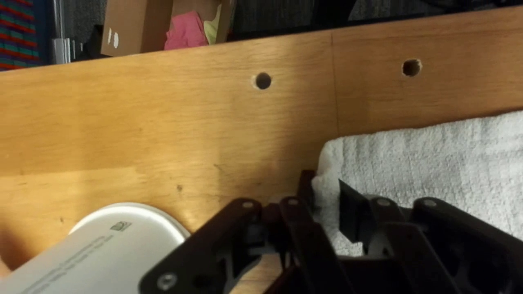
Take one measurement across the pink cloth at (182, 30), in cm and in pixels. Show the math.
Actual size ≈ 13.6 cm
Edge pixels: (166, 33), (203, 27)
Size in the image = √((203 - 166)² + (33 - 27)²) = 37 px
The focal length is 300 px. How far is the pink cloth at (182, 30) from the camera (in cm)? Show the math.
Distance from the camera = focal length × actual size / size in the image = 300 × 13.6 / 37 = 110.3 cm
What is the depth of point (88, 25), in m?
1.13
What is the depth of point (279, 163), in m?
0.18
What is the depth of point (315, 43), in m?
0.17
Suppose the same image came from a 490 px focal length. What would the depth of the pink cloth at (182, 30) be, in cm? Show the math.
Distance from the camera = focal length × actual size / size in the image = 490 × 13.6 / 37 = 180.1 cm
